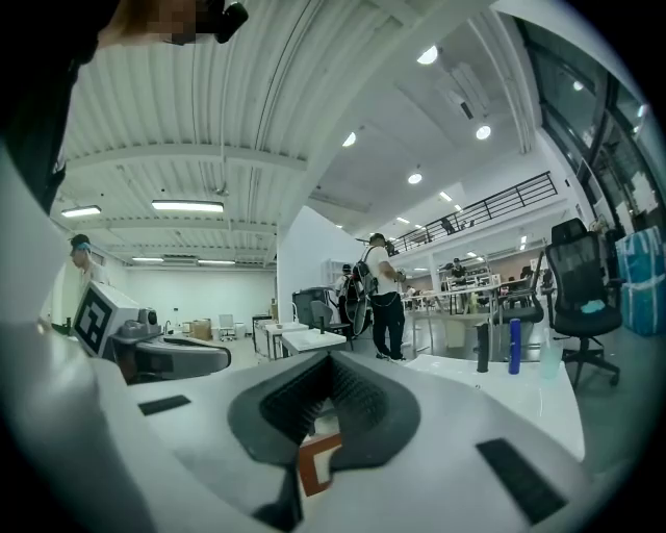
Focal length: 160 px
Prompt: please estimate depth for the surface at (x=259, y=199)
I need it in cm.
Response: approx. 234 centimeters

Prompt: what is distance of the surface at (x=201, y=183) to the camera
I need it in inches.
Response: approx. 67 inches

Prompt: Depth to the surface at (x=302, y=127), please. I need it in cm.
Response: approx. 128 centimeters

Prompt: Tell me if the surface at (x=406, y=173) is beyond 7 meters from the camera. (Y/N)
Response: N

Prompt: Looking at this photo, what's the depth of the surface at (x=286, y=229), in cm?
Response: approx. 295 centimeters

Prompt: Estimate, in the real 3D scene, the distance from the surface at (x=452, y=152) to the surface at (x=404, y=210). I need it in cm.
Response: approx. 310 centimeters

